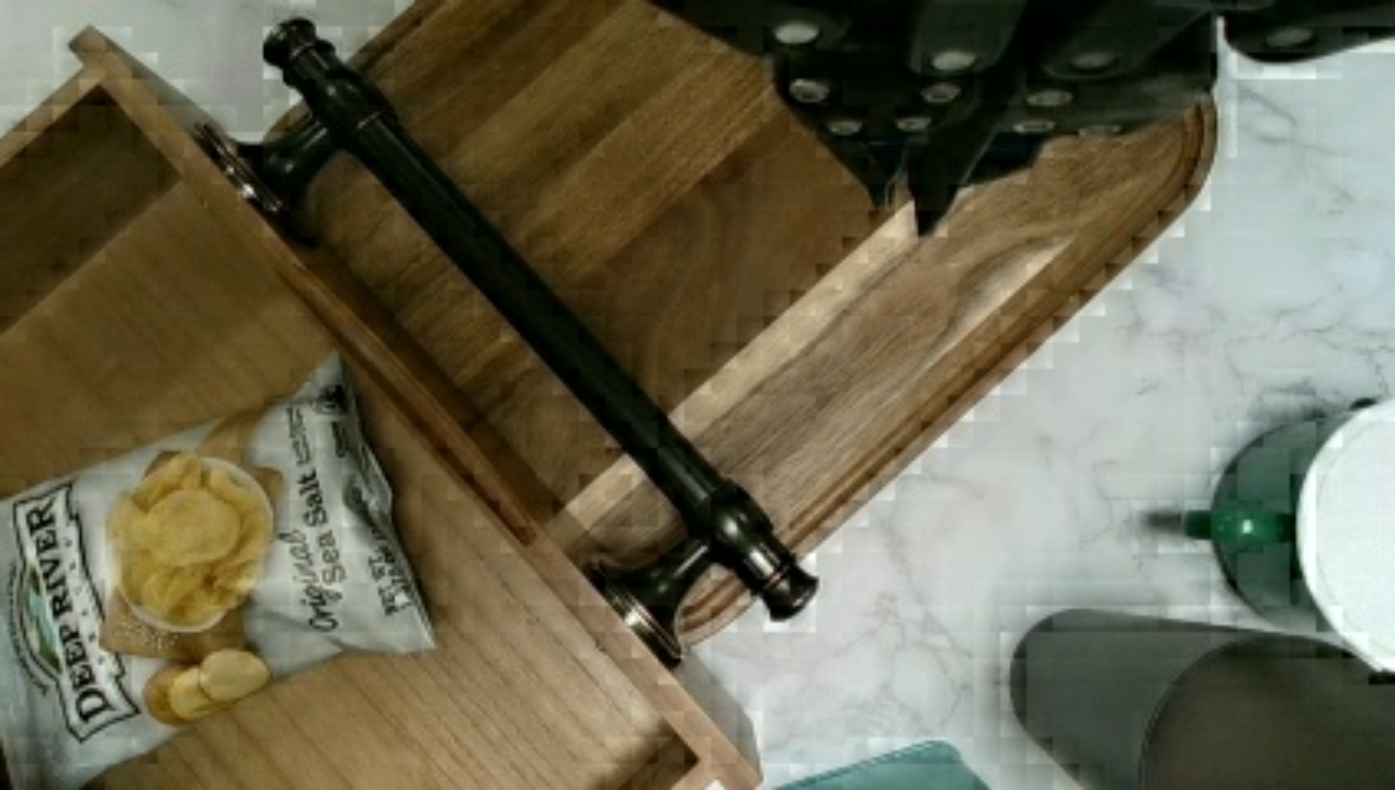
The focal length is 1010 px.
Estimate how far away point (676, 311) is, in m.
0.470
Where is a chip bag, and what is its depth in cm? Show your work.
Position in the image: (205, 567)
Edge pixels: (130, 456), (227, 704)
Apparent size = sqrt((227 - 130)^2 + (704 - 456)^2) = 266 px
Real size: about 10.7 cm
Depth = focal length * real size / apparent size = 1010 * 10.7 / 266 = 40.6 cm
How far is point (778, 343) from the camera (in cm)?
47.0
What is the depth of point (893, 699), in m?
0.465
